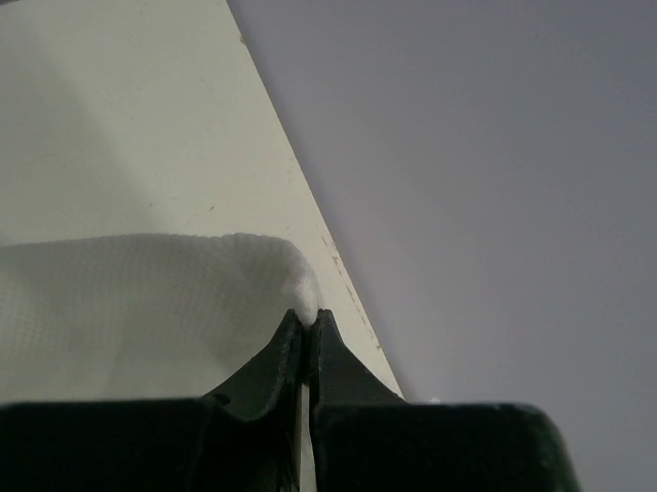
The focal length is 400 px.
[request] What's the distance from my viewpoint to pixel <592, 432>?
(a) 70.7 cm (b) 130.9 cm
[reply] (a)
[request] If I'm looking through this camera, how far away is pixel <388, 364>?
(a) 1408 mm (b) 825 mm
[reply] (b)
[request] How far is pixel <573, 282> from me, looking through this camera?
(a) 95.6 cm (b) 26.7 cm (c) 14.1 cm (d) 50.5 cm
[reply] (d)
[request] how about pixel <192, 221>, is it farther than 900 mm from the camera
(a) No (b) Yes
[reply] (a)
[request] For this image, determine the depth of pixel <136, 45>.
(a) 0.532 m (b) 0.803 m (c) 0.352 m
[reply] (c)
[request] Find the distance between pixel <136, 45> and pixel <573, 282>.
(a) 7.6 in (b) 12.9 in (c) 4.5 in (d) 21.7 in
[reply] (d)
